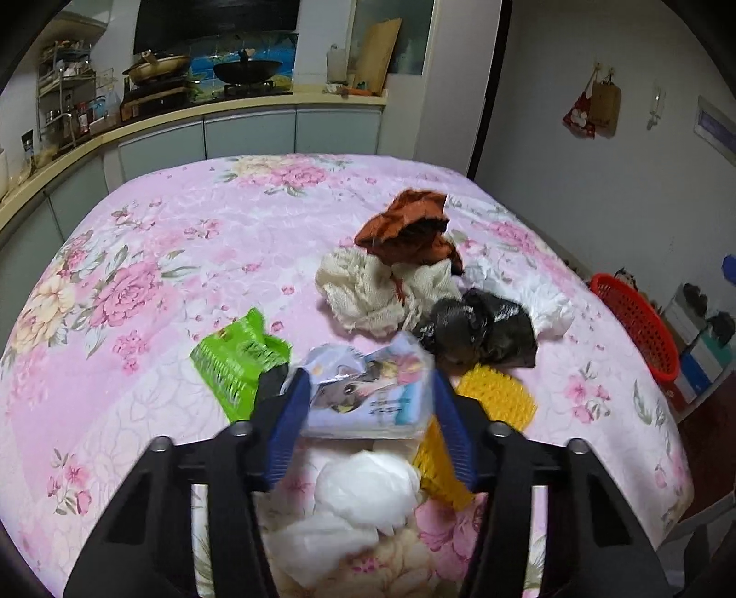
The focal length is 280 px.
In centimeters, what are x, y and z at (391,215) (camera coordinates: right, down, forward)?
(1.3, -4.8, 14.5)

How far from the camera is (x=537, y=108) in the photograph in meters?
1.474

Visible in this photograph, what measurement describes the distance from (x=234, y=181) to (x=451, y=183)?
0.337 m

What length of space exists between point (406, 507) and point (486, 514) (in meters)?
0.049

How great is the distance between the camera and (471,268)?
0.194 m

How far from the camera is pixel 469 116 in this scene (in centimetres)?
91.5

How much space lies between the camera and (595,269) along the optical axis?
1.536 m

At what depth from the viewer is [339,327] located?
0.181 meters

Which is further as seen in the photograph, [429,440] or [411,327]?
[411,327]

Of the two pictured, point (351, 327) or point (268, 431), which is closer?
point (268, 431)

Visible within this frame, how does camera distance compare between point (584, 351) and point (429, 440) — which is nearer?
point (429, 440)

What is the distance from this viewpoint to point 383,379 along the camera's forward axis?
12.2cm

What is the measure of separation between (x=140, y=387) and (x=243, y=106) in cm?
108.4

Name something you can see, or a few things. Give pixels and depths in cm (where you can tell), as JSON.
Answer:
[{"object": "printed tissue packet", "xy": [368, 399], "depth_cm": 11.5}, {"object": "black bag", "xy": [483, 330], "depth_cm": 14.3}, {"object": "yellow foam net", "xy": [498, 399]}, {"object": "red basket", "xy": [634, 322]}, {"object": "green wrapper", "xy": [239, 363], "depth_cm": 12.3}, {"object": "rust-coloured rag", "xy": [408, 230]}]

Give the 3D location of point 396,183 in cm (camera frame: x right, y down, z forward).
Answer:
(4.1, -17.3, 37.5)

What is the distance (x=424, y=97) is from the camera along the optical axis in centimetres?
80.5

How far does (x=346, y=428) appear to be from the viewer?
0.364 feet

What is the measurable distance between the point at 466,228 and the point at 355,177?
0.176 metres
